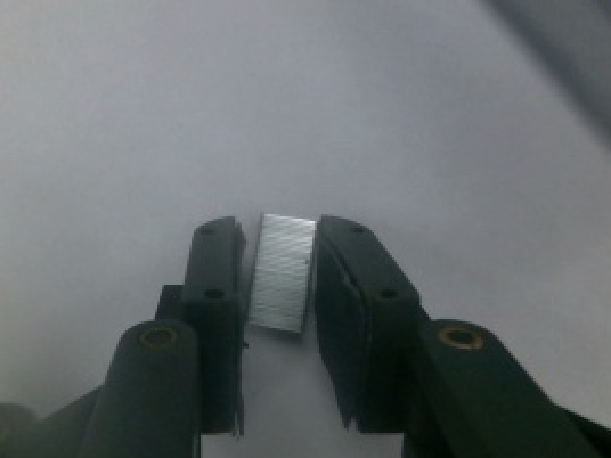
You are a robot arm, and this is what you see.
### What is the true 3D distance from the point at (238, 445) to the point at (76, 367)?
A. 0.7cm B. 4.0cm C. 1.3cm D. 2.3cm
B. 4.0cm

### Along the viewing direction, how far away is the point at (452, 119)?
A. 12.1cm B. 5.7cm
A. 12.1cm

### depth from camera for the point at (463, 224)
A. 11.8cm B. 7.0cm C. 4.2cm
A. 11.8cm

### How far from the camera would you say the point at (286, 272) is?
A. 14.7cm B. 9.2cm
B. 9.2cm

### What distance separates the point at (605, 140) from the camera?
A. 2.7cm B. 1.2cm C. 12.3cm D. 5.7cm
C. 12.3cm

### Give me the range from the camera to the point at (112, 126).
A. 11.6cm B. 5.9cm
A. 11.6cm

